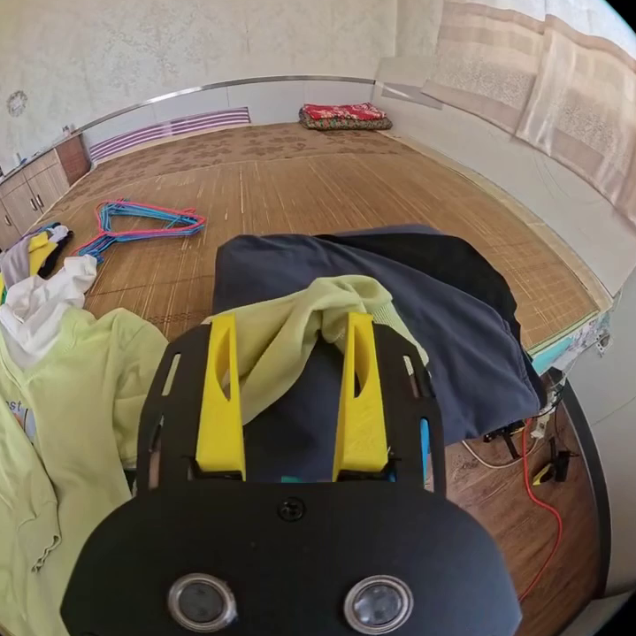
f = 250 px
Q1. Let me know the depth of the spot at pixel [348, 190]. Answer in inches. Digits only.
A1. 31.9

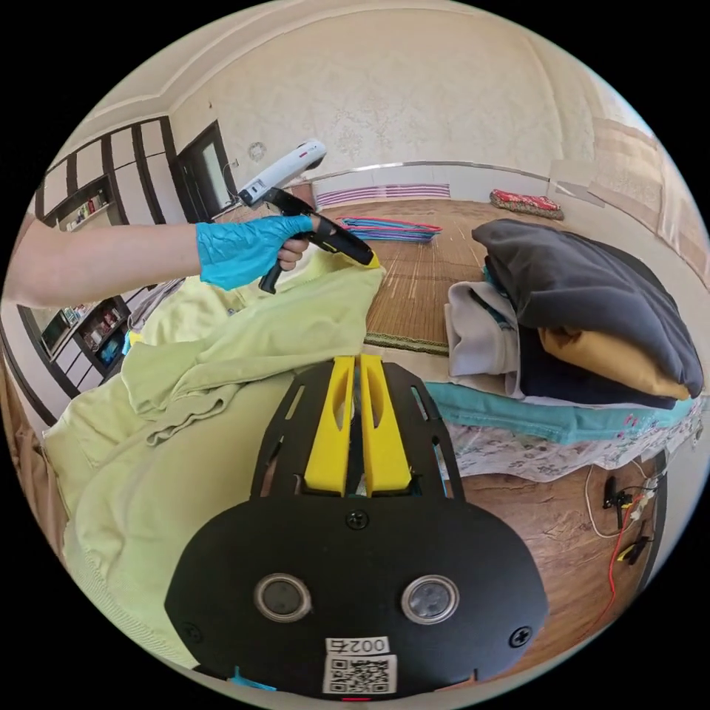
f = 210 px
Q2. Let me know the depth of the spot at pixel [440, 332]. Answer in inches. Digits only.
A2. 10.9

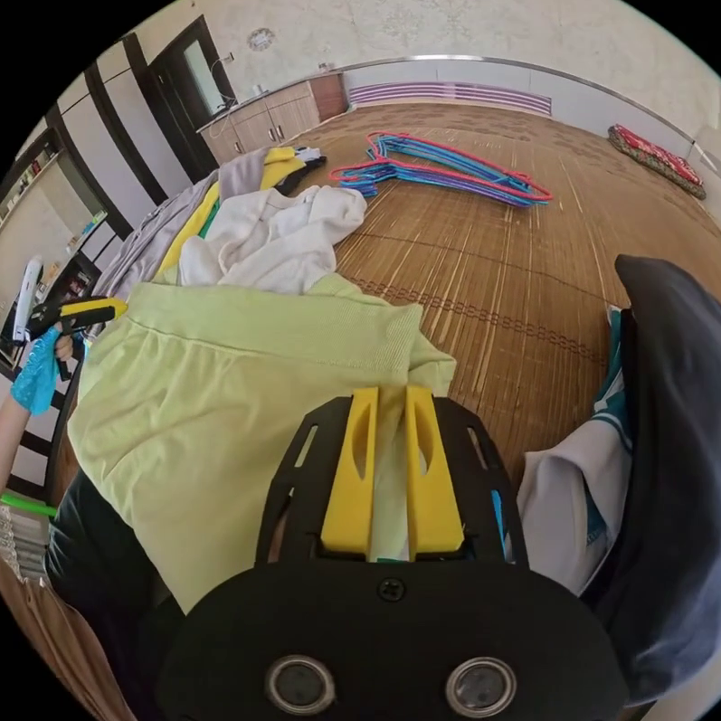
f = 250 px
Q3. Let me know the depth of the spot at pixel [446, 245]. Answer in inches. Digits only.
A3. 13.6

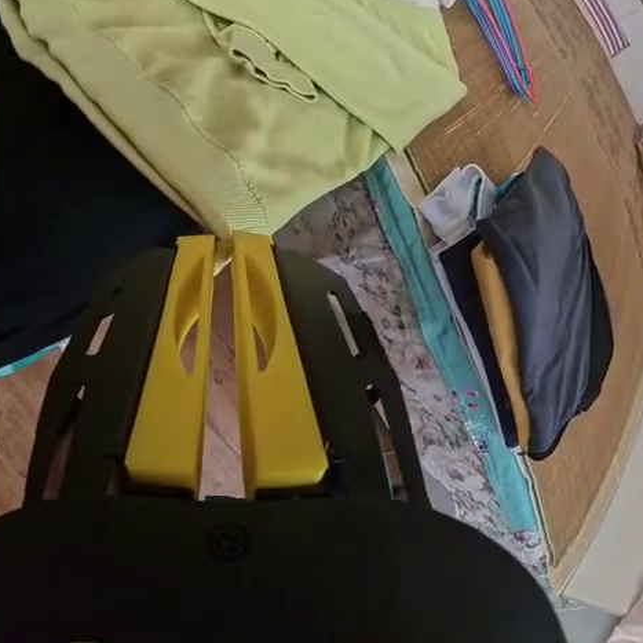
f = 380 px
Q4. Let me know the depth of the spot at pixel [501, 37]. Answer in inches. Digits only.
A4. 28.6

